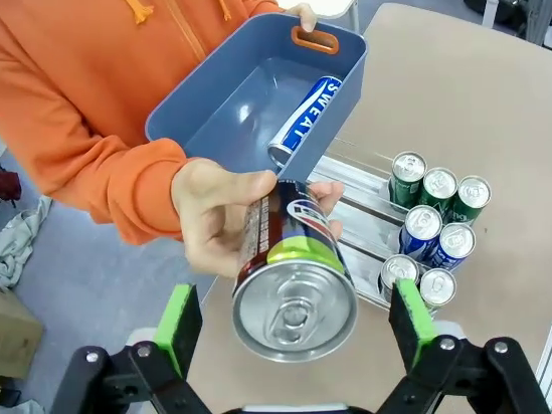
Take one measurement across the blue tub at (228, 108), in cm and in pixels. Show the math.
Physical size ≈ 21.4 cm
Edge pixels: (198, 67), (345, 120)
Size in the image = sqrt((345 - 198)^2 + (120 - 67)^2) = 156 px
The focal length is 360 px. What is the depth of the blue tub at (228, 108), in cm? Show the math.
Depth = focal length * physical size / size in the image = 360 * 21.4 / 156 = 49.4 cm
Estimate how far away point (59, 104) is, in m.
0.386
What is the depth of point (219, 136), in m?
0.515
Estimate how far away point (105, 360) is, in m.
0.087
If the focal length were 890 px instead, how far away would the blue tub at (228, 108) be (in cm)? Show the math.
Depth = focal length * physical size / size in the image = 890 * 21.4 / 156 = 122.1 cm
